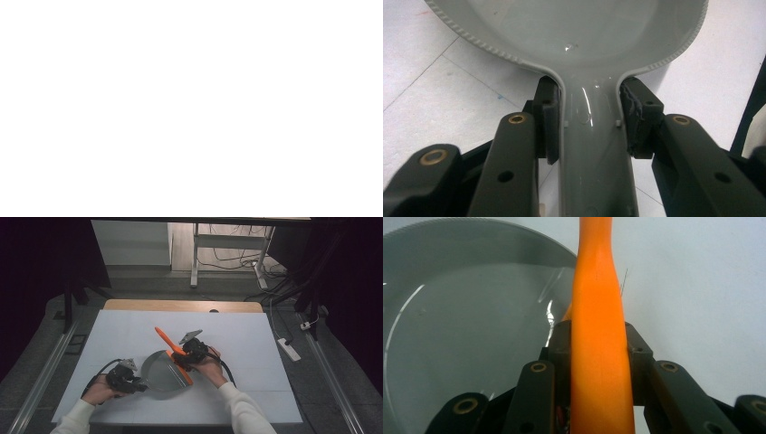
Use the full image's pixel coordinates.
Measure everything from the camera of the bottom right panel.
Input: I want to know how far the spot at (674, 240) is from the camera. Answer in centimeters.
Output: around 19 cm
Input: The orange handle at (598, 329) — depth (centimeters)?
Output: around 8 cm
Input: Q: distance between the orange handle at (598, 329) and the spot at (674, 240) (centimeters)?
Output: around 17 cm
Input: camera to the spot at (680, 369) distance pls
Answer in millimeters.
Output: around 70 mm
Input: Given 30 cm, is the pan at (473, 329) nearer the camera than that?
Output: yes
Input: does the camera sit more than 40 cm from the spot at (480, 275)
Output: no
